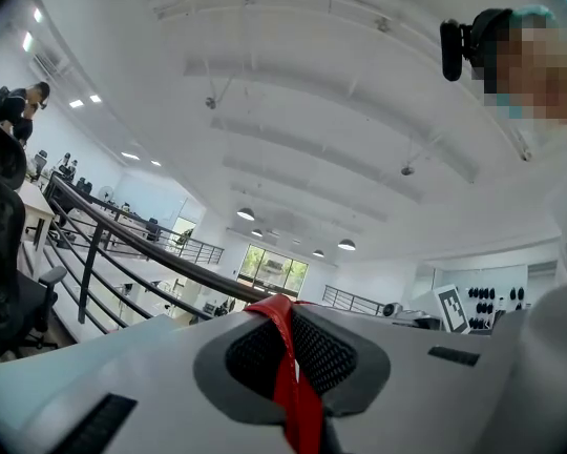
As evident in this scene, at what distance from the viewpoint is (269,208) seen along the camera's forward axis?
7193mm

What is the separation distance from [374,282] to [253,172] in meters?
5.704

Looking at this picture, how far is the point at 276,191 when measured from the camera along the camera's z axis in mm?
5764

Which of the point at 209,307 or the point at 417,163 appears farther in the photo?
the point at 209,307

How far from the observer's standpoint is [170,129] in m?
2.681

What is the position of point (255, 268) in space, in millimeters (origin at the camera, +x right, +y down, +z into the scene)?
(-1463, 2171, 8119)

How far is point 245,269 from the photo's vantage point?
8.050 m

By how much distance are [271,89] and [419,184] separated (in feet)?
12.502

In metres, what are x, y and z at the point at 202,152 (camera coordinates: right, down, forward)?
(-2.315, -2.082, 4.003)

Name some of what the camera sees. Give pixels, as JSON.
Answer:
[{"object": "red strap", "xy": [295, 399]}]

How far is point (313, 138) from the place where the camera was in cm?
312.7

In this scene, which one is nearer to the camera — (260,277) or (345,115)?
(345,115)

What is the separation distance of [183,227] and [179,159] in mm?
3488

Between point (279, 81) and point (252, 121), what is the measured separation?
4.425ft

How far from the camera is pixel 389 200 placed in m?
4.067

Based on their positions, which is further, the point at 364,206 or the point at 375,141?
the point at 364,206

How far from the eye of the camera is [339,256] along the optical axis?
27.428 feet

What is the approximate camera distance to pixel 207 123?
11.133ft
